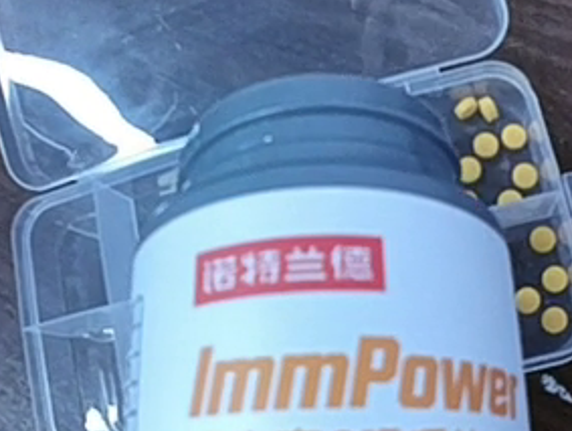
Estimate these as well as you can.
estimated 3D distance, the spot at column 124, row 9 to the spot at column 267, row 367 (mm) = 154
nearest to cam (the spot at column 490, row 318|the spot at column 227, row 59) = spot at column 490, row 318
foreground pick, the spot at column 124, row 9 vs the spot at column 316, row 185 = spot at column 316, row 185
